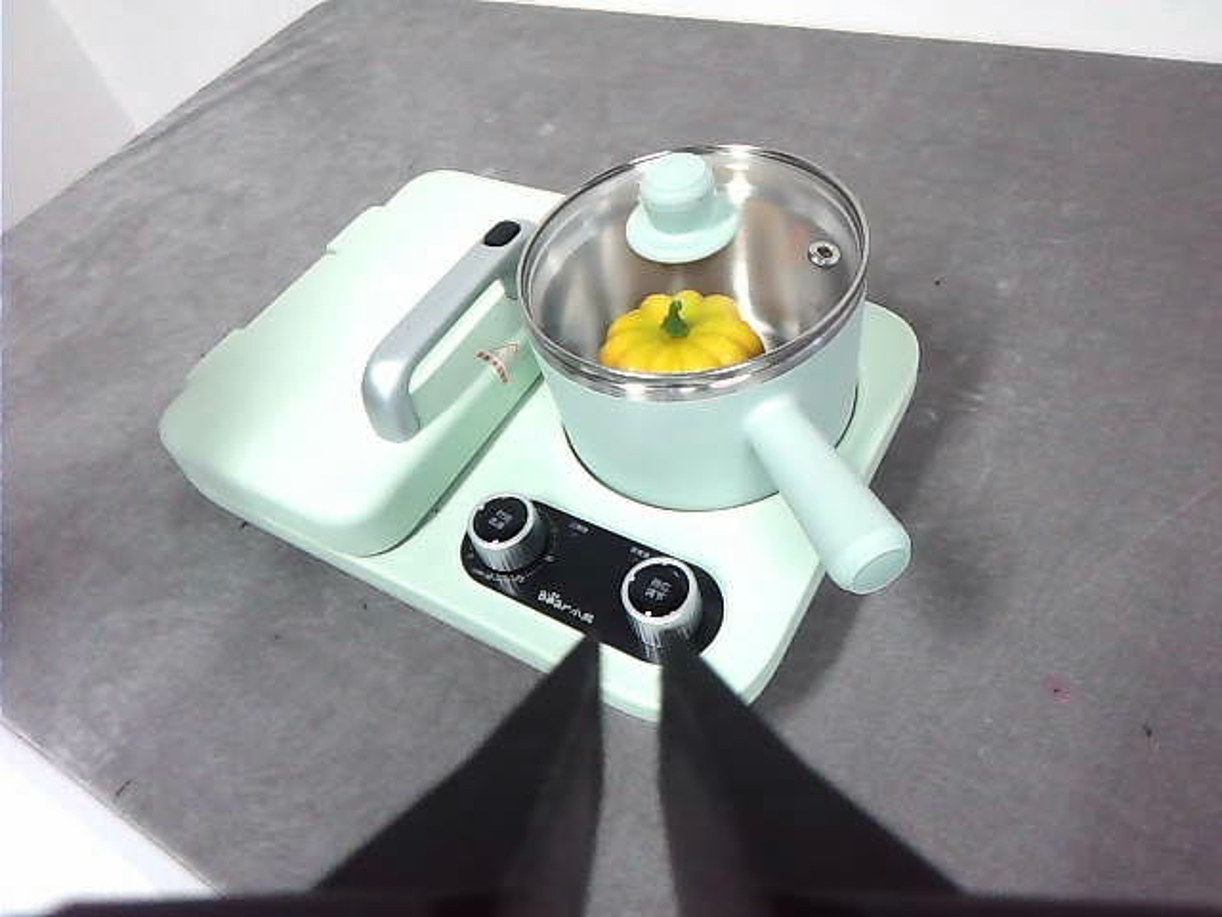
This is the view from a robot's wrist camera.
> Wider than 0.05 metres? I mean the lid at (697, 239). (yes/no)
yes
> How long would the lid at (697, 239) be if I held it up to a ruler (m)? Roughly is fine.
0.15 metres
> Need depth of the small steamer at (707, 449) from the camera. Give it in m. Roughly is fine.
0.37 metres
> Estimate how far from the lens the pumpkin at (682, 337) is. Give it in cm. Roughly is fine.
39 centimetres
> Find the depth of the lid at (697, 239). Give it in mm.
350 millimetres
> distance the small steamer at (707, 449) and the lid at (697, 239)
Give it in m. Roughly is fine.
0.09 metres
